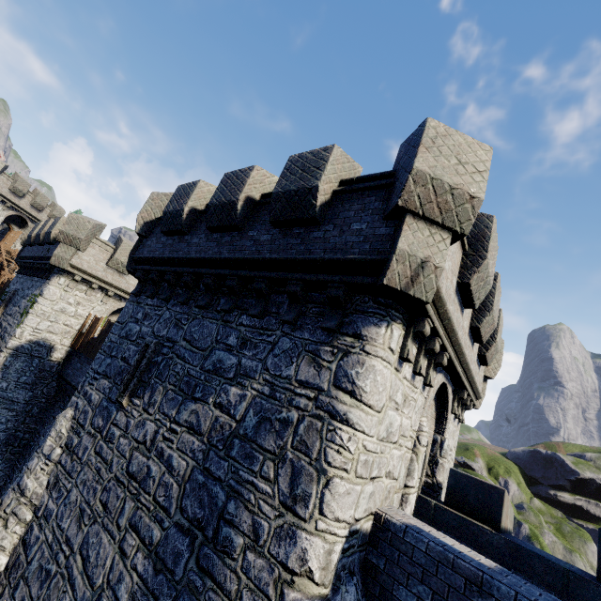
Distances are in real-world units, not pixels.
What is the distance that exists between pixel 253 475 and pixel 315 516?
1.31 m

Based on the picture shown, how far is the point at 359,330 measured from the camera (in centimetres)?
534

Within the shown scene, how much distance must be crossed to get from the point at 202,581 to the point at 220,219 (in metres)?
7.49

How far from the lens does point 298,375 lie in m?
5.59

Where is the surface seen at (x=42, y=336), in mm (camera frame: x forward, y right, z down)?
(17094, -14663, 2057)

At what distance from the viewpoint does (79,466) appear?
7895 millimetres

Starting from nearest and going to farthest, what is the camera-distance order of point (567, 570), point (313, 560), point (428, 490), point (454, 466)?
point (313, 560) → point (567, 570) → point (428, 490) → point (454, 466)

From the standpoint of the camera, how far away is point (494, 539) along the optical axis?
7.07 metres

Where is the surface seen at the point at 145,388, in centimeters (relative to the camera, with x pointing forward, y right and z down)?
(790, -409, 231)

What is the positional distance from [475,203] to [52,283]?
69.4 ft

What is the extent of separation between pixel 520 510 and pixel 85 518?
6690cm

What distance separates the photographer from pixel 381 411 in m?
5.15

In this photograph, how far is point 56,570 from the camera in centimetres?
662

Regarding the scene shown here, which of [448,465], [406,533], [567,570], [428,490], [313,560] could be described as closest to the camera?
[313,560]

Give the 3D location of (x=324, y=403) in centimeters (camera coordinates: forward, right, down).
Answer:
(507, 40, 173)

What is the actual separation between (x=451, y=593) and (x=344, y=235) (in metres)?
5.80

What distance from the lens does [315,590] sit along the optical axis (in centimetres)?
410

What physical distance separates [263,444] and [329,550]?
1.80m

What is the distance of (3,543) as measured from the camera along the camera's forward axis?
7801mm

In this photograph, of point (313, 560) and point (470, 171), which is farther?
point (470, 171)

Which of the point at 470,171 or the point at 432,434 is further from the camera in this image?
the point at 432,434

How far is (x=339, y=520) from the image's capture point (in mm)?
4398
